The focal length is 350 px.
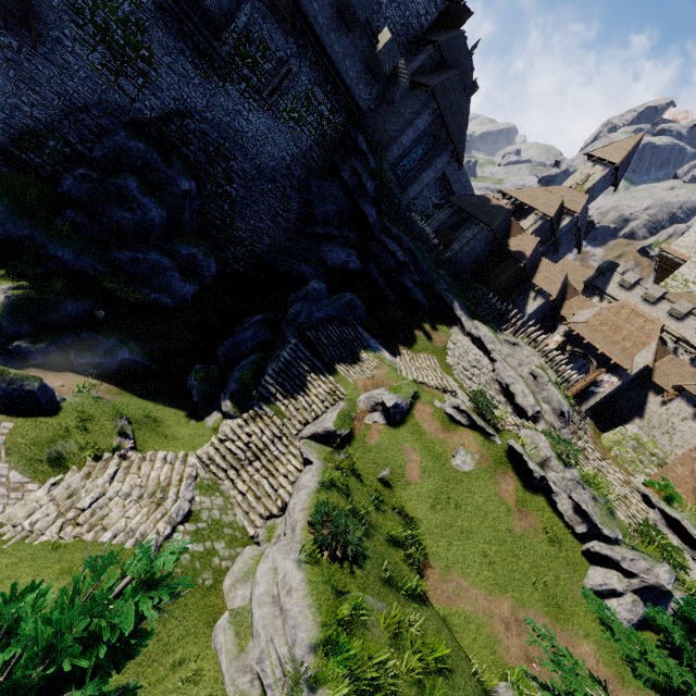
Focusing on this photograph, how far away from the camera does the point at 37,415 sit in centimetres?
1145

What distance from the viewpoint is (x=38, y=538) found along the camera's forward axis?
28.9ft

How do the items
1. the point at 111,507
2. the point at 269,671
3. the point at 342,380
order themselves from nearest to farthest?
the point at 269,671 → the point at 111,507 → the point at 342,380

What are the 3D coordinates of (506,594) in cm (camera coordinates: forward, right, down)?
(1274, 579, 902)

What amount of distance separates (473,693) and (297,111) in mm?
27031

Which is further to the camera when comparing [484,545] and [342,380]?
[342,380]

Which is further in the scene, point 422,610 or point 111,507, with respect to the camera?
point 422,610

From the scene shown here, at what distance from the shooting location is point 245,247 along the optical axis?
24219 mm

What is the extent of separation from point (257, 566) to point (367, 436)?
7.61 meters

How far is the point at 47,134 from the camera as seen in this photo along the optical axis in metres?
16.7

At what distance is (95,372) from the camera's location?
15164mm

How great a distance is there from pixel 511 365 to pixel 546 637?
19749mm

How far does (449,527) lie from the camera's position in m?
14.2

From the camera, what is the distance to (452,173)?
145 ft

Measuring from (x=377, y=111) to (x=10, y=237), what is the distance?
20.9 metres

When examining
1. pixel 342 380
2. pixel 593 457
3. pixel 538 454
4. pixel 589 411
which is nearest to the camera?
pixel 538 454

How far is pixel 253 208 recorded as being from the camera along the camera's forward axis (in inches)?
914

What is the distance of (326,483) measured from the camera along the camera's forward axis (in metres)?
12.7

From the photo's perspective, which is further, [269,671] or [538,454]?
[538,454]

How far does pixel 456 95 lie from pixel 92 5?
22148mm

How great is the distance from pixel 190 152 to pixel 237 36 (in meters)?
6.11

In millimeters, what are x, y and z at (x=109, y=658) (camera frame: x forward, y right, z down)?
(2361, -1620, 2107)

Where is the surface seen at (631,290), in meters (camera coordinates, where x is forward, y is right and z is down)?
(41.47, 33.76, -6.80)
